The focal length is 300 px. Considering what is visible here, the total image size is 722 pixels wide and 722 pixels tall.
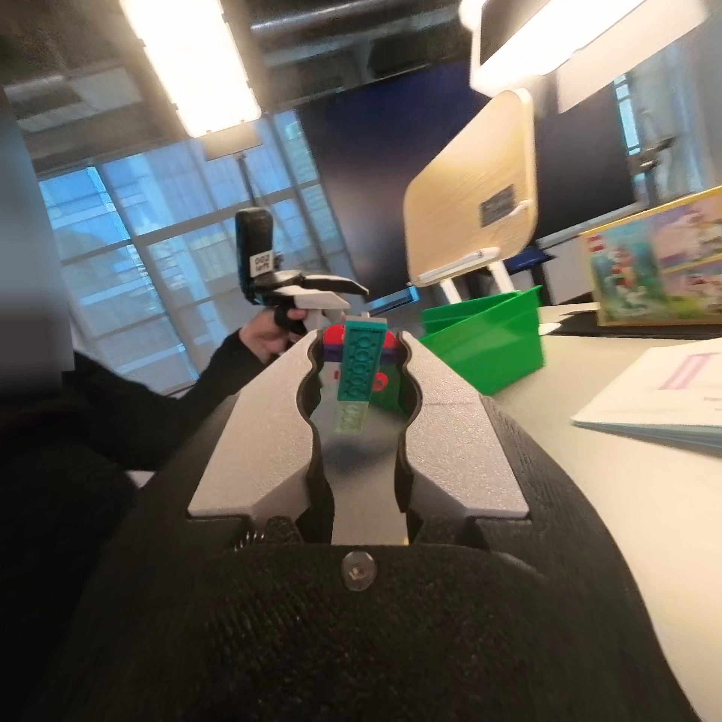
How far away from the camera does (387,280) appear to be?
1584mm

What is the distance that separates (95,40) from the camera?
1.72 metres

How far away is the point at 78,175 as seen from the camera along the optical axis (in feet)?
8.33

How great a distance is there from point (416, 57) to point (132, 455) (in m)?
1.89

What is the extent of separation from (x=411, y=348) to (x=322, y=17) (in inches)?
116.32

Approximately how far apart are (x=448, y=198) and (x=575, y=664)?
651 millimetres

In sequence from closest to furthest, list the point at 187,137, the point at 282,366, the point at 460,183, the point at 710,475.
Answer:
the point at 282,366
the point at 710,475
the point at 460,183
the point at 187,137

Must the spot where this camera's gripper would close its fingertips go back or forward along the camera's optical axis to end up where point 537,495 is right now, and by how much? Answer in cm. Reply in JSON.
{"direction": "back", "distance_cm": 8.8}

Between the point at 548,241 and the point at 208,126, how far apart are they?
3.17 meters

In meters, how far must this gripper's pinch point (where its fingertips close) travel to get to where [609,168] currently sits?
2.31

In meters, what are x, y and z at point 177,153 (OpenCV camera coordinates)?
(-1.611, -1.822, 2.657)

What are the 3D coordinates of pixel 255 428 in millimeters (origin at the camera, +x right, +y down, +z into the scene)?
(-29, 18, 83)

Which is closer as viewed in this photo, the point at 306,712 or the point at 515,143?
the point at 306,712

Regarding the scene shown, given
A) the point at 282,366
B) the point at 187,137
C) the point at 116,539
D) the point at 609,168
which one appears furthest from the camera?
the point at 187,137

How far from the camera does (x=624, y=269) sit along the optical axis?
1.301 feet

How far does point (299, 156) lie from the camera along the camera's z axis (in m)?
2.82

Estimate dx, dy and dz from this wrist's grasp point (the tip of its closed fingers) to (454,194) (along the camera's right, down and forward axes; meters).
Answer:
(0.173, -0.293, 0.406)

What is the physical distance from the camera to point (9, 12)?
5.343 ft

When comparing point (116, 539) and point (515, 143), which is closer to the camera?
point (116, 539)

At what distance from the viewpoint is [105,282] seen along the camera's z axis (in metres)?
2.67

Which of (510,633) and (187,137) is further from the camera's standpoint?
(187,137)

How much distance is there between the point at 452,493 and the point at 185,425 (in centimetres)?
47.1

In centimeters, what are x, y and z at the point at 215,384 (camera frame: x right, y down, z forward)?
(-21.2, 3.4, 44.0)

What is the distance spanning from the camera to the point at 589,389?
1.003ft

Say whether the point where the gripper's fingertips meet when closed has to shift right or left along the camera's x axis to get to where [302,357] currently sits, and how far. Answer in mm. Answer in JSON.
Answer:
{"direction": "left", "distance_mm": 21}

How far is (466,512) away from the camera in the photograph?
0.06m

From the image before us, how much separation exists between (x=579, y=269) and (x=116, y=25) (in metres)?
4.26
